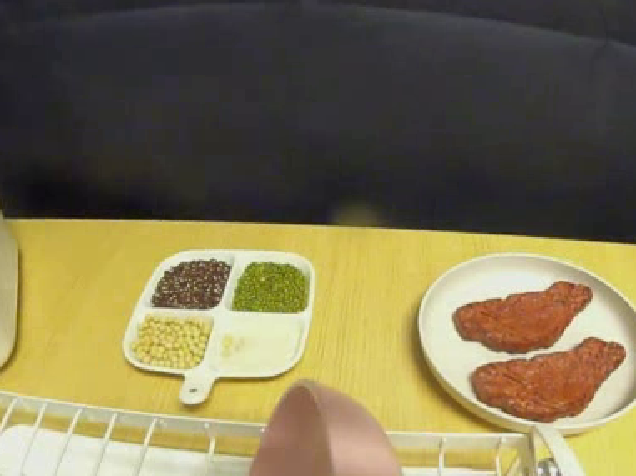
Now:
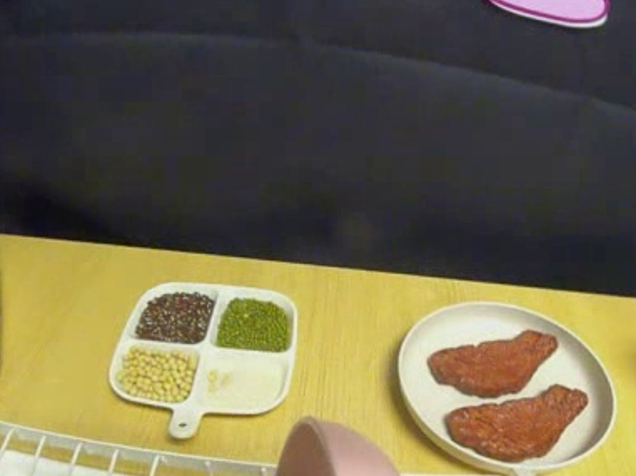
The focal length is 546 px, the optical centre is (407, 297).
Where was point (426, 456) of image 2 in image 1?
[447, 415]
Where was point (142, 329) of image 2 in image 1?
[158, 298]
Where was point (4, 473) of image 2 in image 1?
[10, 446]
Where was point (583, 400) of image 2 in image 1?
[620, 353]
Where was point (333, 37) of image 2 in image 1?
out of view
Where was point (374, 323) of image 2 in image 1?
[397, 280]
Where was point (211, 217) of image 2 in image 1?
[229, 187]
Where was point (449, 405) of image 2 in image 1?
[475, 361]
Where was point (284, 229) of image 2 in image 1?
[305, 194]
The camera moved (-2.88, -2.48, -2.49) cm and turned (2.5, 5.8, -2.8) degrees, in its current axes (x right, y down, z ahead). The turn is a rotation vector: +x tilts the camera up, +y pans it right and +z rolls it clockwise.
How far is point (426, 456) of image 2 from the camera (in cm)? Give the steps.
In image 1: (447, 415)
Lens distortion: too large to triangulate
Depth: about 41.3 cm
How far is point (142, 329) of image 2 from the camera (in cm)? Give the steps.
In image 1: (158, 298)
Lens distortion: too large to triangulate
Depth: about 45.4 cm
